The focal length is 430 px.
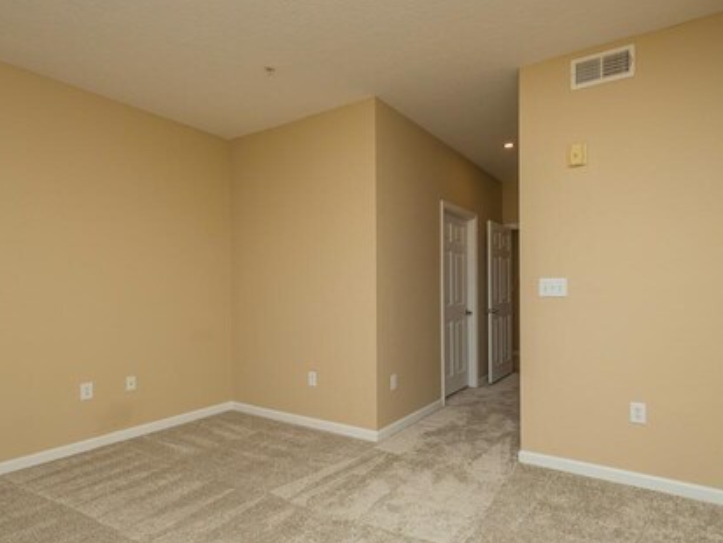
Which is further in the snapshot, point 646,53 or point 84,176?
point 84,176

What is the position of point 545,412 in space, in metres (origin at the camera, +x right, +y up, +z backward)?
(1.22, -0.94, -2.76)

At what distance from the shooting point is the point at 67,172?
325 cm

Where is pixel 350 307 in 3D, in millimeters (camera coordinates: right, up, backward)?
(-75, -303, -3511)

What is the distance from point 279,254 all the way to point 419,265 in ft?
4.26

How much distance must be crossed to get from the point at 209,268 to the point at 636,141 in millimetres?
3603

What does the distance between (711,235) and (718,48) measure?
1.01m

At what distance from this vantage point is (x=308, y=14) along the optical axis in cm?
242

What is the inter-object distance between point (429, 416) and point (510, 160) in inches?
119

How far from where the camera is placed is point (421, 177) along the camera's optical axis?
4.04 metres

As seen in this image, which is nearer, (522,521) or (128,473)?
(522,521)

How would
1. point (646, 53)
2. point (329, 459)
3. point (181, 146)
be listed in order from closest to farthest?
point (646, 53) → point (329, 459) → point (181, 146)

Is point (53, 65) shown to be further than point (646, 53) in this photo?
Yes

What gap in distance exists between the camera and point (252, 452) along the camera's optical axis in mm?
3131

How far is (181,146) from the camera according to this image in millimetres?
4022

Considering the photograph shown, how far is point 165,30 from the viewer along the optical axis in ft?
8.48

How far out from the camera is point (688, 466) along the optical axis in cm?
229

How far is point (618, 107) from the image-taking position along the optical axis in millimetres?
2565

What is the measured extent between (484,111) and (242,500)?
339 centimetres

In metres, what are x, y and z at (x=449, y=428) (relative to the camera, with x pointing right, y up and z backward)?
(0.75, -1.34, -3.59)

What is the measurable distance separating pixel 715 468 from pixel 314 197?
3270mm

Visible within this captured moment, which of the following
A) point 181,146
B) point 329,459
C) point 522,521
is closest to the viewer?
point 522,521

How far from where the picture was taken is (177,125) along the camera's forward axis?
4.00 m
